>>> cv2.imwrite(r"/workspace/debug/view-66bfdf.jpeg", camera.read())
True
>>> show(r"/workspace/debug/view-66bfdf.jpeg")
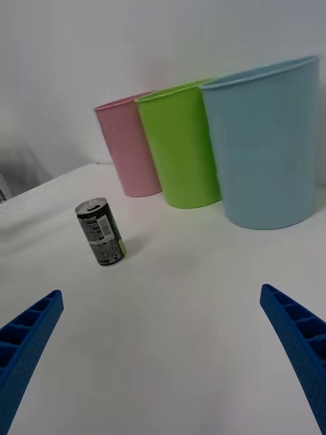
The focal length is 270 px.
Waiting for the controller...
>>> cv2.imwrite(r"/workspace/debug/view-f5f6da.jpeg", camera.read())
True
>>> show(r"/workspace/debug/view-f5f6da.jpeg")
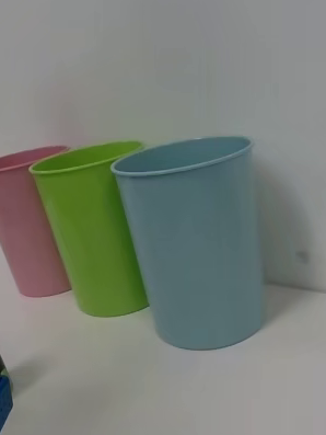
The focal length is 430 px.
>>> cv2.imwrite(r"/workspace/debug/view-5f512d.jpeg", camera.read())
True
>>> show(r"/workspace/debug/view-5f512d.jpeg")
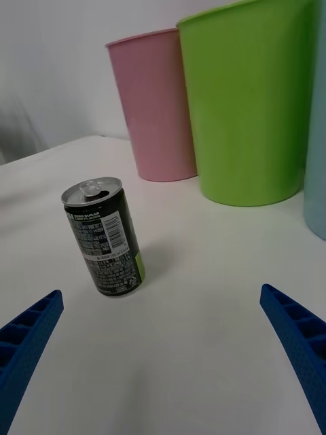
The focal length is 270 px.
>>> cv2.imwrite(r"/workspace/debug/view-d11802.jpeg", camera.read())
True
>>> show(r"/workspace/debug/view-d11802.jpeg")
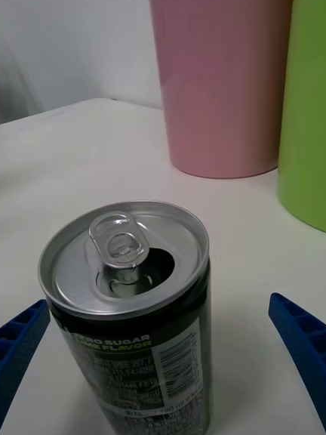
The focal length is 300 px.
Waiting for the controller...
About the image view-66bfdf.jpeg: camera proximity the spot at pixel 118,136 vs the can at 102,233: the can at 102,233
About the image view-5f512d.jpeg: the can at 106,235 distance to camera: 8.7 inches
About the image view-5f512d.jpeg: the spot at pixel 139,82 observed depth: 15.6 inches
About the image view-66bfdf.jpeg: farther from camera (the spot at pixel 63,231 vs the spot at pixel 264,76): the spot at pixel 63,231
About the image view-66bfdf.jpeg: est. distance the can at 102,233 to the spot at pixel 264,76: 11.8 inches
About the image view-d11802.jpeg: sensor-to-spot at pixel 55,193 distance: 14.1 inches
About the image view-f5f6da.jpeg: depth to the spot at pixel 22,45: 30.0 inches
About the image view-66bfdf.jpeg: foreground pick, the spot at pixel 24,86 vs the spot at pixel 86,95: the spot at pixel 86,95
